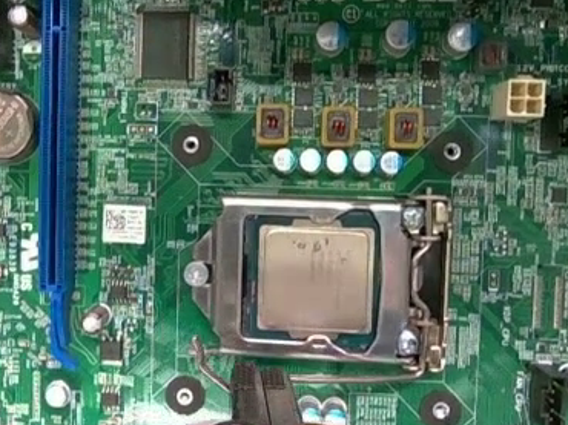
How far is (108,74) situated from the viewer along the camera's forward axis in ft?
0.585

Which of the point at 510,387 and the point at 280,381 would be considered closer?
the point at 280,381

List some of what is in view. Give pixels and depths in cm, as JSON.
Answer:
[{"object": "green motherboard", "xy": [203, 111], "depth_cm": 17.9}, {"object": "cpu", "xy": [315, 275], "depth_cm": 17.6}]

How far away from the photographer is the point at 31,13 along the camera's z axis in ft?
0.553

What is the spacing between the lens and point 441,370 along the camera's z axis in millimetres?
180

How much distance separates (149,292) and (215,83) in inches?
2.57

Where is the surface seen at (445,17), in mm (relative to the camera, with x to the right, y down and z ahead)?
(46, -56, 177)

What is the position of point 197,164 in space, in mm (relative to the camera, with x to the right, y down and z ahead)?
(-26, -14, 180)

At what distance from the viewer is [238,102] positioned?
0.586 feet

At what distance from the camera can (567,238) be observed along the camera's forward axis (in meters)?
0.181

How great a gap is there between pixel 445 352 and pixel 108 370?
10.1 centimetres

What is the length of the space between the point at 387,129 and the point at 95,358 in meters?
0.111

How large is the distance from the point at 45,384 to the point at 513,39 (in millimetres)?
173

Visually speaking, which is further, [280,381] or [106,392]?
[106,392]

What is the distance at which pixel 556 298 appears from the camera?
0.182 m

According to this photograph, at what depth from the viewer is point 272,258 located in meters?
0.176

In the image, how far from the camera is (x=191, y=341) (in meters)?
0.182
